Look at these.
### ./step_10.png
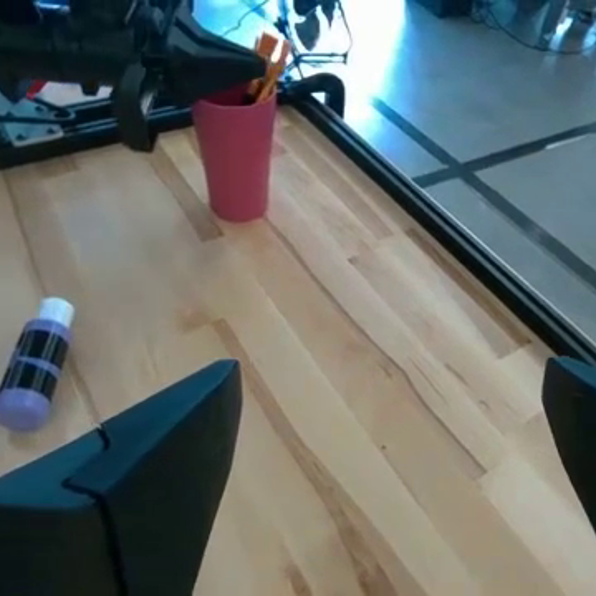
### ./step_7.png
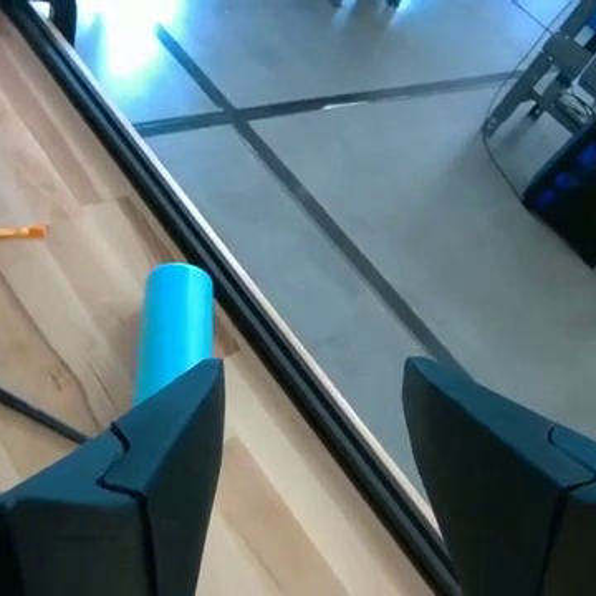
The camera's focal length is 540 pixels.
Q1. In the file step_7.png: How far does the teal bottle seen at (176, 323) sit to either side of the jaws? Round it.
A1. left 8cm

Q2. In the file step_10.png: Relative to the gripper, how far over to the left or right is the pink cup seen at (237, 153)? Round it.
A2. left 12cm

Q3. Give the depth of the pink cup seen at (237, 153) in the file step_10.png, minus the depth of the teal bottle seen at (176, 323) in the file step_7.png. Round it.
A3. 12cm

